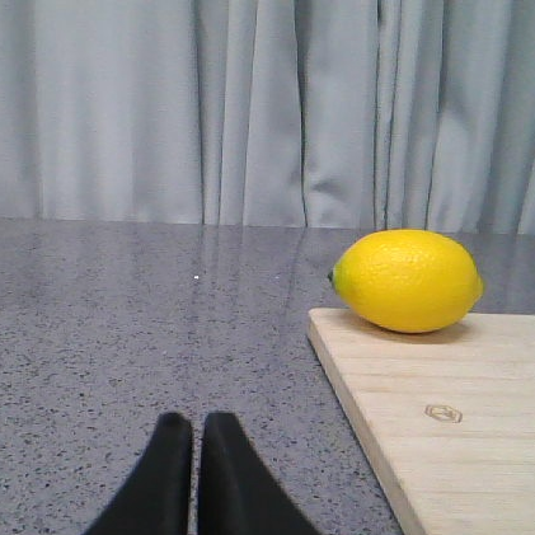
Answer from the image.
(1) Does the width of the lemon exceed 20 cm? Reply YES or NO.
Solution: NO.
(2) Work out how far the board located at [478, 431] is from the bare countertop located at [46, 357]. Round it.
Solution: Approx. 24 cm.
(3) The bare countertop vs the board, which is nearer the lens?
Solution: The board.
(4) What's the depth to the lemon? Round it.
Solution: Approx. 37 cm.
